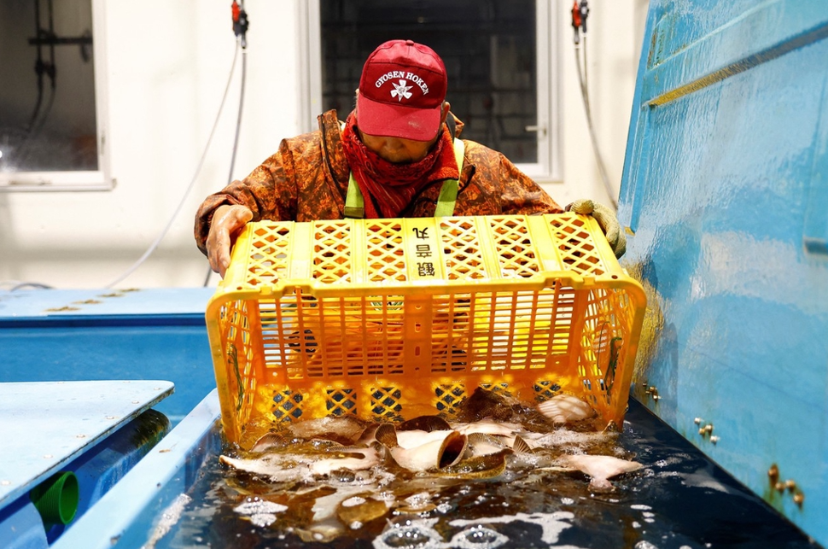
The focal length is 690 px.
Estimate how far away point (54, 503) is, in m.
1.375
